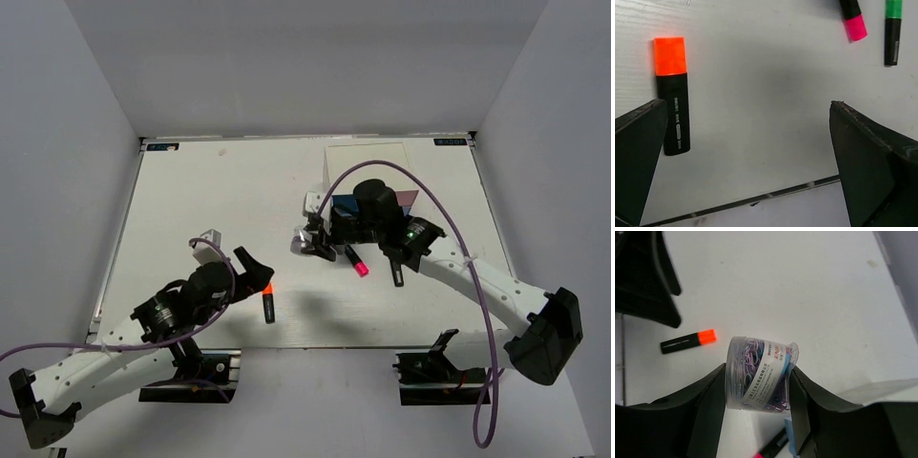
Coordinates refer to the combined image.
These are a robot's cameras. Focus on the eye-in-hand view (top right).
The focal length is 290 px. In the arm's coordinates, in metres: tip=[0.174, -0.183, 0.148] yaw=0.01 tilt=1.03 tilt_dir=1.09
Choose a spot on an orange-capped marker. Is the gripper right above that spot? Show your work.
Orange-capped marker: at (671, 93)
Going straight down, the gripper lands at: (661, 90)
Error right in the picture ≈ 0.008 m
Error up in the picture ≈ -0.003 m
Picture right, in the arm's axes = (cos(yaw), sin(yaw)) = (cos(0.01), sin(0.01)) = (1.000, 0.010)
Picture up, in the arm's axes = (-sin(yaw), cos(yaw)) = (-0.010, 1.000)
Move = error right × picture right + error up × picture up = 0.008 × (1.000, 0.010) + (-0.003) × (-0.010, 1.000) = (0.008, -0.003) m
New position = tip + move = (0.174, -0.183) + (0.008, -0.003) = (0.182, -0.186) m
Distance to move = √(0.008² + (-0.003)²) = 0.009 m
Lined up (within 0.02 m)? 0.009 < 0.02, so yes
